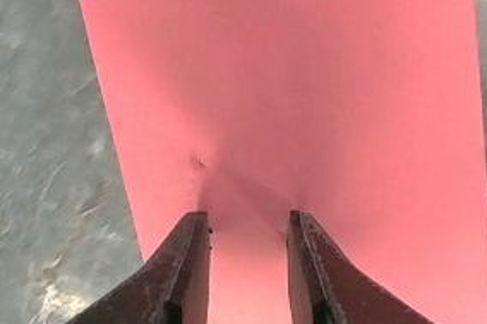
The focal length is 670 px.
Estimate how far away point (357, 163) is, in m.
0.146
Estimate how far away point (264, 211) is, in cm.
15.3
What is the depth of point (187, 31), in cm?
14.0
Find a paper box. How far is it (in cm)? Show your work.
Position in the image: (288, 67)
Opposite edges: (134, 217), (483, 150)
Size in the image = sqrt((483 - 134)**2 + (217 - 150)**2) = 355 px
Actual size ~ 8.0 cm
Distance from the camera = focal length * actual size / size in the image = 670 * 8.0 / 355 = 15.1 cm
